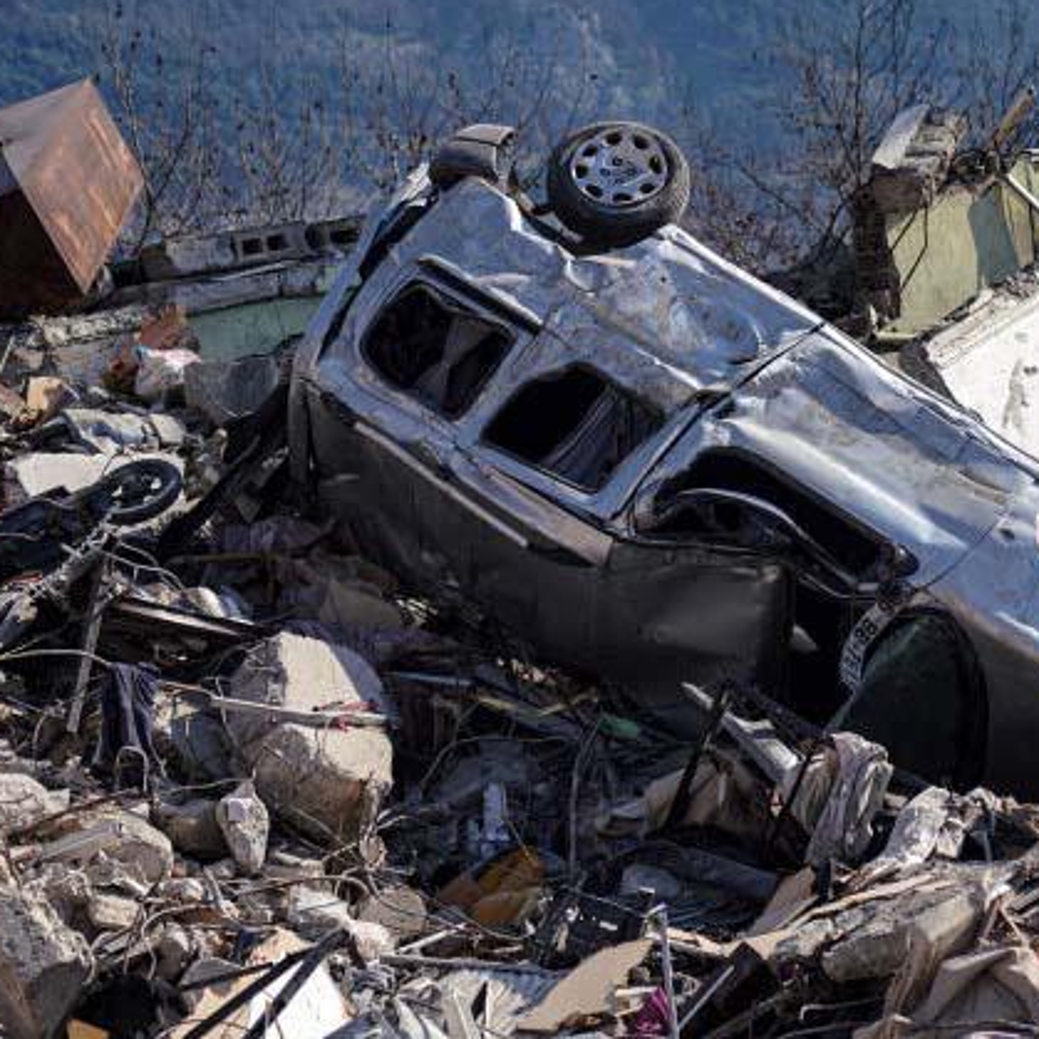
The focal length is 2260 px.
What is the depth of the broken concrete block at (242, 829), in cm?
748.0
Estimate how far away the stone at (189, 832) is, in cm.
758.6
